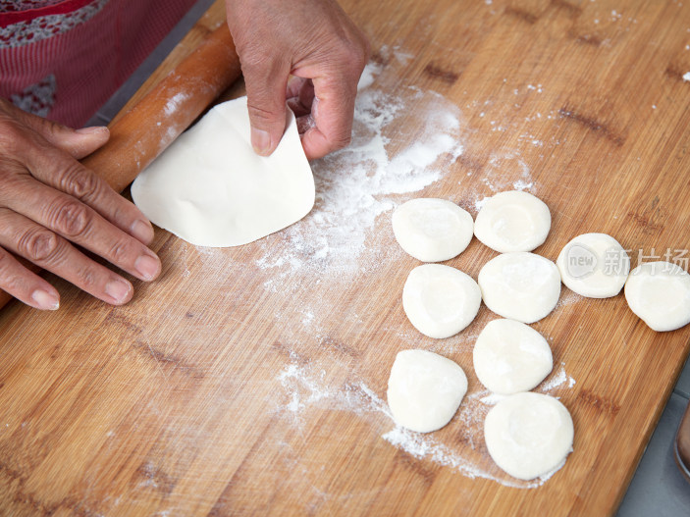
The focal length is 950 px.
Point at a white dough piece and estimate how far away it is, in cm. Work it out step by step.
Pixel: (227, 181)
Edges: (131, 193), (311, 174)
Size in the image = √((311 − 131)² + (193 − 174)²) = 181 px
Physical size ≈ 10.6 cm
Distance = focal length × physical size / size in the image = 950 × 10.6 / 181 = 55.6 cm
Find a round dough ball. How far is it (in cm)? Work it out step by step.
Pixel: (529, 435)
Edges: (485, 439), (572, 431)
Size in the image = √((572 − 485)² + (439 − 431)²) = 87 px
Physical size ≈ 4.5 cm
Distance = focal length × physical size / size in the image = 950 × 4.5 / 87 = 49.1 cm
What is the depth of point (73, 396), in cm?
50.1
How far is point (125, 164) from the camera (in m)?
0.541
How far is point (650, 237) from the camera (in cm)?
54.1
